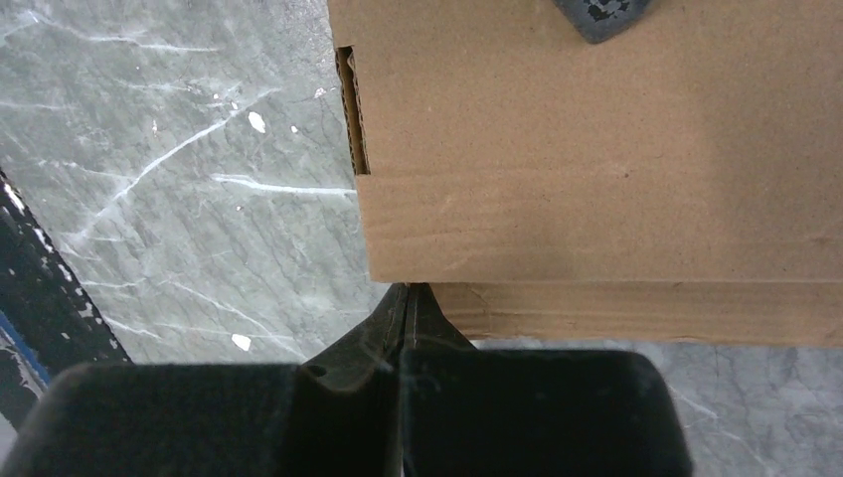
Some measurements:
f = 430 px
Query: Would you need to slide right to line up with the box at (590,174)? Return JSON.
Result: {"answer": true}
